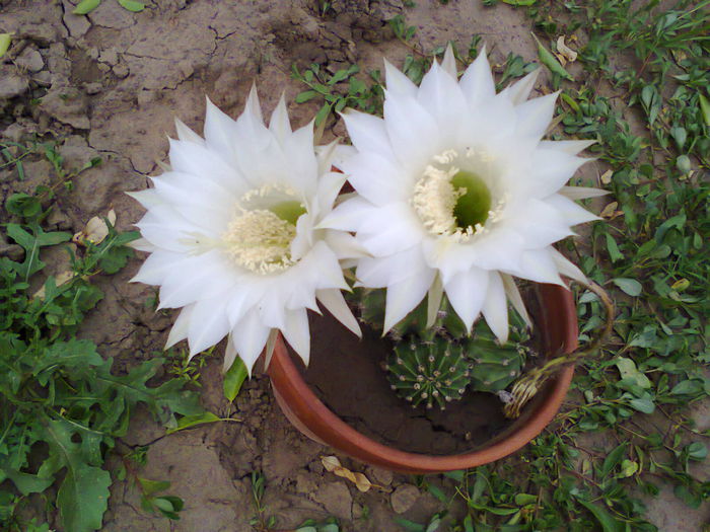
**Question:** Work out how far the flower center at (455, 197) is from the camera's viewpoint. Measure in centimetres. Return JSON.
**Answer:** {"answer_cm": 39.4}

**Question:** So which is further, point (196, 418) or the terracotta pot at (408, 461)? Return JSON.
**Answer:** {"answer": "point (196, 418)"}

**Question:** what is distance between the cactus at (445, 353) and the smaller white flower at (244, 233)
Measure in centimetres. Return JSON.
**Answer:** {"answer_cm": 13.8}

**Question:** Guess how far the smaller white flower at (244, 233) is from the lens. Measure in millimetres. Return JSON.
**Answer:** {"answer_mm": 386}

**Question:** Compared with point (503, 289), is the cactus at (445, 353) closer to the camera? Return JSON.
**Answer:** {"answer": false}

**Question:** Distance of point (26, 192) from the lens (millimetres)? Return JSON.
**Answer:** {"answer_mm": 607}

